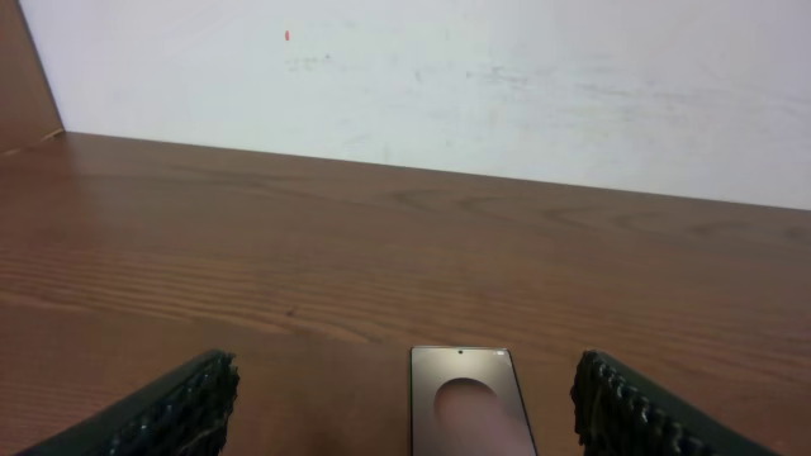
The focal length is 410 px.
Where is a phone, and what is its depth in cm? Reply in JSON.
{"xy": [469, 413], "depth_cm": 27.2}
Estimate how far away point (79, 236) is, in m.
0.398
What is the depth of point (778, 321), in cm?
37.8
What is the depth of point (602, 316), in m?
0.365
